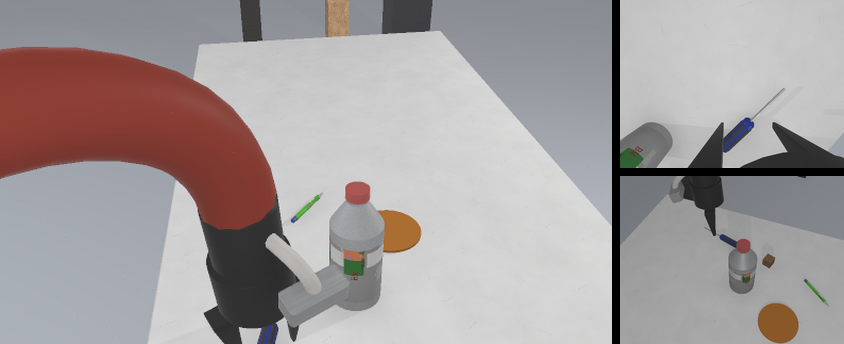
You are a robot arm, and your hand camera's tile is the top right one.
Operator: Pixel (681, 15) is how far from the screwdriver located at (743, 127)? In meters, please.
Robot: 0.184
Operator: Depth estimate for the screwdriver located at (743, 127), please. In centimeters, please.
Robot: 18.2
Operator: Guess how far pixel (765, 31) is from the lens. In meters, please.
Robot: 0.172
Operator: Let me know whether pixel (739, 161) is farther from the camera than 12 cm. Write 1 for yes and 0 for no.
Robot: 1
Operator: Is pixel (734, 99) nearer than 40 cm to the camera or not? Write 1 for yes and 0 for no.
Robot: 1
